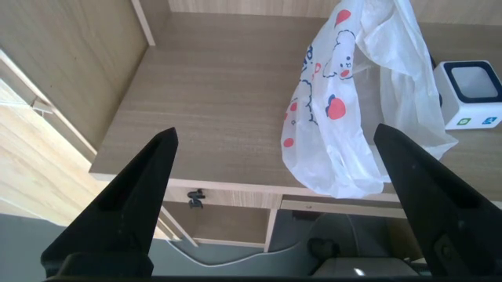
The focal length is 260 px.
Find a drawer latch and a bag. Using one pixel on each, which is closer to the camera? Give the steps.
Drawer latch: pixel (196, 195), depth ≈ 45.5 cm
Bag: pixel (366, 69), depth ≈ 52.3 cm
Comparison: 45.5 < 52.3
Closer to the camera: drawer latch
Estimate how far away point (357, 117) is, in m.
0.308
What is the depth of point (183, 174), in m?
0.422
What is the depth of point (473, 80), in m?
0.456
